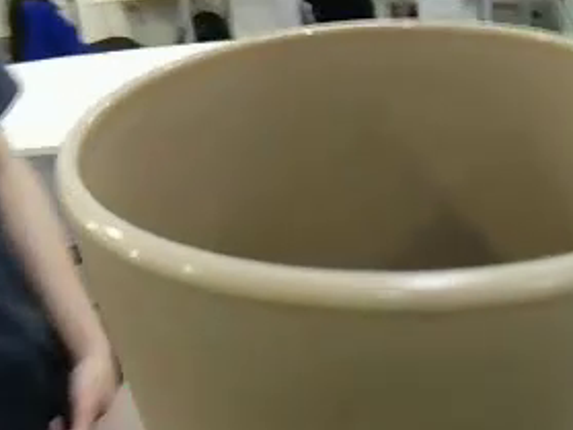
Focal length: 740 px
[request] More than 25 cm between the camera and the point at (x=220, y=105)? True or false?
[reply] False.
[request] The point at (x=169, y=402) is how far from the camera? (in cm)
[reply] Close to 7.3 cm.
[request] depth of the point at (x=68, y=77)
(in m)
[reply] Close to 1.510 m.
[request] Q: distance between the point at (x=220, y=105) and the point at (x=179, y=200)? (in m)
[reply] Somewhere around 0.015 m.
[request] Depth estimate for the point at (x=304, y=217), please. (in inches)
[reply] It's roughly 4.9 in from the lens.
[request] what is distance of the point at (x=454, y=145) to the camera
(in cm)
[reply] 12.0 cm from the camera.
